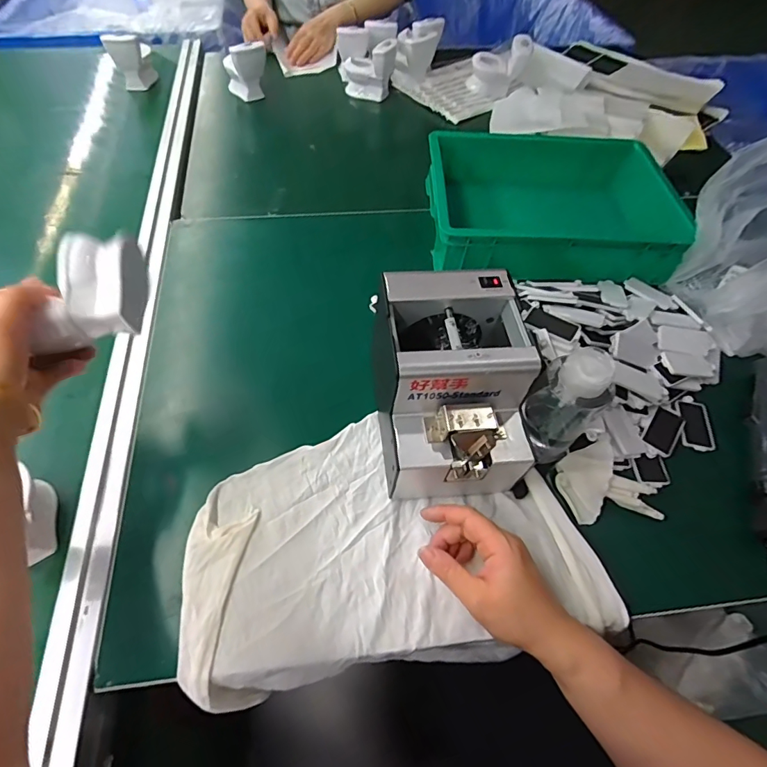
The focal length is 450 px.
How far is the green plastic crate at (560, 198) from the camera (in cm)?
67.8
